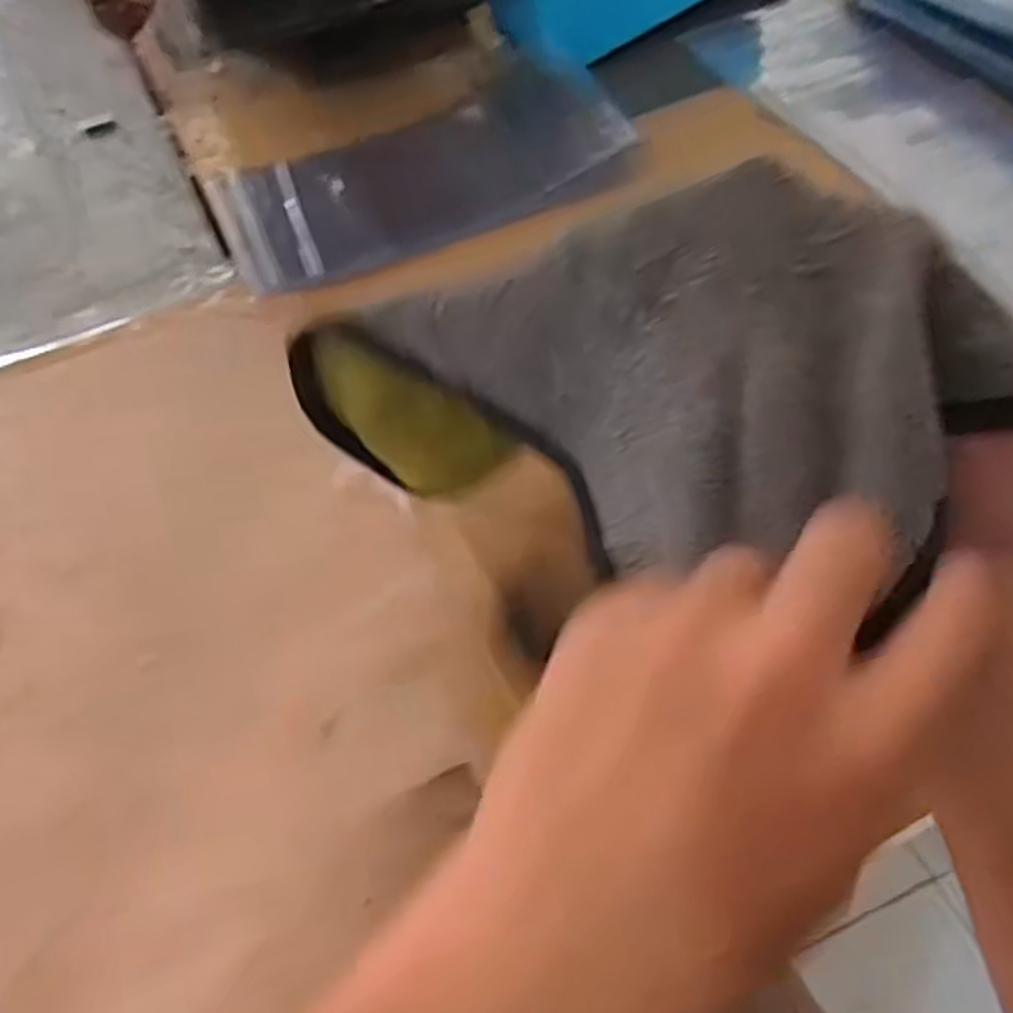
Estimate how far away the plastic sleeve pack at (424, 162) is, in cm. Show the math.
Opposite edges: (232, 258), (608, 96)
True size ≈ 28.0 cm
Apparent size = √((608 − 232)² + (258 − 96)²) = 409 px
Focal length ≈ 920 px
Depth = focal length × true size / apparent size = 920 × 28.0 / 409 = 63.0 cm
